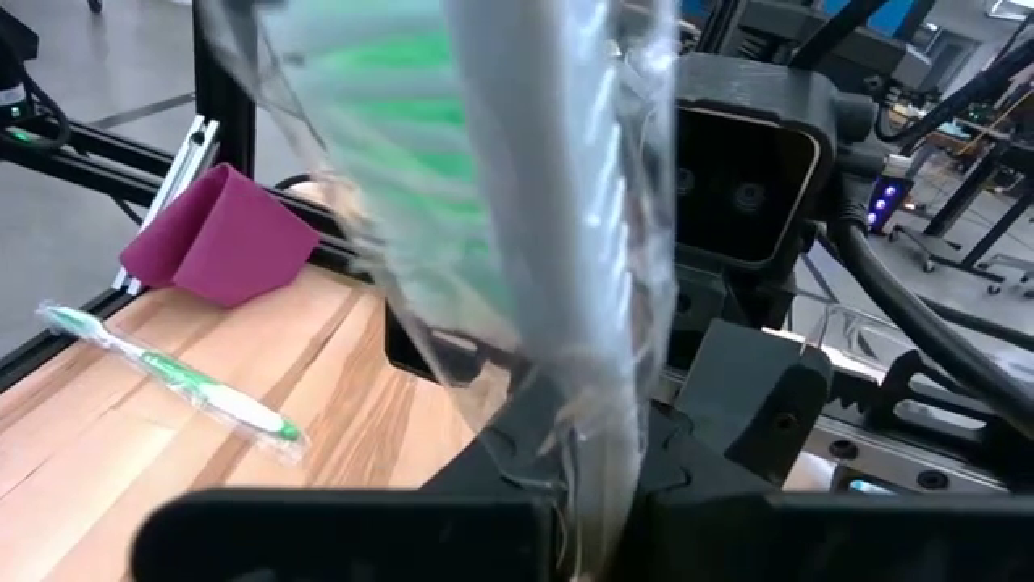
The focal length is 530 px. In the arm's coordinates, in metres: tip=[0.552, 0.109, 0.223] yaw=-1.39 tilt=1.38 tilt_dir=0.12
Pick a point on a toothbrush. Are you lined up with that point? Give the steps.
Toothbrush: pixel (210, 395)
Spot straight below the gripper: below the picture
Error right in the picture ~ -0.157 m
Error up in the picture ~ 0.170 m
Picture right, in the arm's axes = (cos(yaw), sin(yaw)) = (cos(-1.39), sin(-1.39)) = (0.180, -0.984)
Picture up, in the arm's axes = (-sin(yaw), cos(yaw)) = (0.984, 0.180)
Move = error right * picture right + error up * picture up = -0.157 * (0.180, -0.984) + 0.170 * (0.984, 0.180) = (0.139, 0.185) m
Target = tip + move = (0.552, 0.109) + (0.139, 0.185) = (0.691, 0.294) m
Distance to move = sqrt(0.139**2 + 0.185**2) = 0.231 m
Lined up (within 0.02 m)? 0.231 >= 0.02, so no
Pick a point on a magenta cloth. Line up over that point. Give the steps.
Magenta cloth: pixel (223, 248)
Spot straight below the gripper: below the picture
Error right in the picture ~ -0.195 m
Error up in the picture ~ 0.270 m
Picture right, in the arm's axes = (cos(yaw), sin(yaw)) = (cos(-1.39), sin(-1.39)) = (0.180, -0.984)
Picture up, in the arm's axes = (-sin(yaw), cos(yaw)) = (0.984, 0.180)
Move = error right * picture right + error up * picture up = -0.195 * (0.180, -0.984) + 0.270 * (0.984, 0.180) = (0.231, 0.240) m
Target = tip + move = (0.552, 0.109) + (0.231, 0.240) = (0.783, 0.349) m
Distance to move = sqrt(0.231**2 + 0.240**2) = 0.333 m
Lined up before the move (within 0.02 m)? 0.333 >= 0.02, so no
